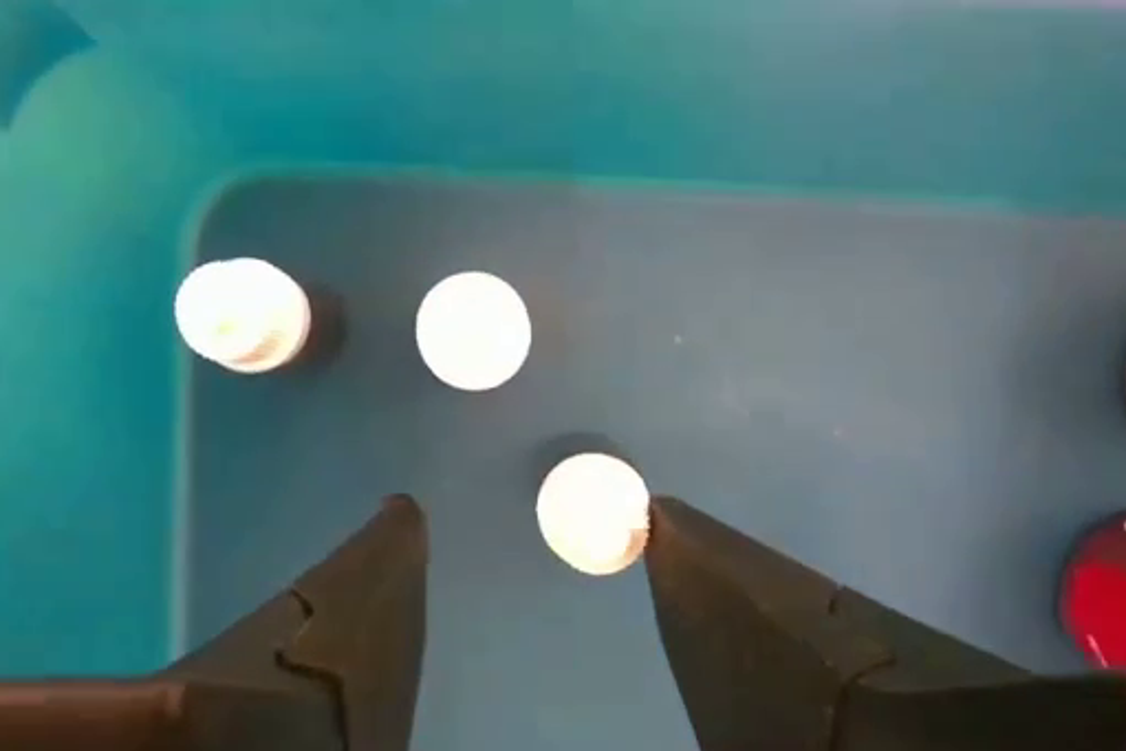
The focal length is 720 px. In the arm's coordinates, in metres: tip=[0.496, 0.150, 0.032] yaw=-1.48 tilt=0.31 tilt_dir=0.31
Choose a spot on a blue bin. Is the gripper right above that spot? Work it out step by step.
Blue bin: at (811, 205)
Where the gripper would land: (539, 520)
Offset right in the picture ≈ 0.053 m
Offset up in the picture ≈ 0.055 m
Picture right, in the arm's axes = (cos(yaw), sin(yaw)) = (cos(-1.48), sin(-1.48)) = (0.091, -0.996)
Picture up, in the arm's axes = (-sin(yaw), cos(yaw)) = (0.996, 0.091)
Move = offset right * picture right + offset up * picture up = 0.053 * (0.091, -0.996) + 0.055 * (0.996, 0.091) = (0.060, -0.048) m
Goal = tip + move = (0.496, 0.150) + (0.060, -0.048) = (0.556, 0.102) m
Length of the move = sqrt(0.060^2 + (-0.048)^2) = 0.077 m
Lined up (within 0.02 m)? 0.077 >= 0.02, so no
